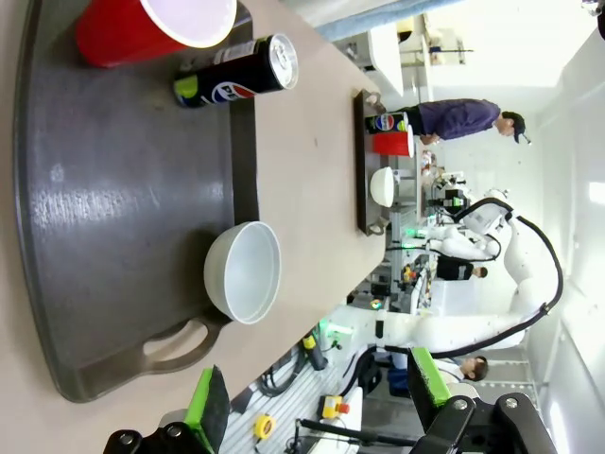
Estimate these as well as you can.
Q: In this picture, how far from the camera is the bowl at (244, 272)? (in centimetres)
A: 40.7
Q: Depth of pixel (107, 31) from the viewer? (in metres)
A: 0.171
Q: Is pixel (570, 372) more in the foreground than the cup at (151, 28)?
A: No.
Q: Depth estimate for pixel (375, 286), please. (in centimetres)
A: 277.3
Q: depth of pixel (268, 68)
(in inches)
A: 10.1
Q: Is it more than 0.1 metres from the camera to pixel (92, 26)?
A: Yes.
